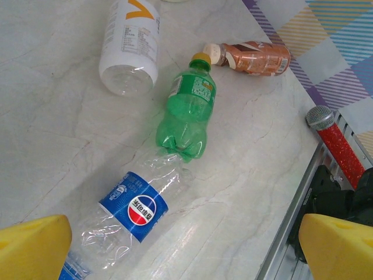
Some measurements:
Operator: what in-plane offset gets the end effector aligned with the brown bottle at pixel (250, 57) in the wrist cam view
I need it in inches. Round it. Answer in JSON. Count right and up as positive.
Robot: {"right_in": 5, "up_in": 1}
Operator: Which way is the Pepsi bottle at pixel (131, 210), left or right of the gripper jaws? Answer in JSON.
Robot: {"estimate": "left"}
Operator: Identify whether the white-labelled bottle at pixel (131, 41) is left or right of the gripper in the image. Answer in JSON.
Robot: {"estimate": "left"}
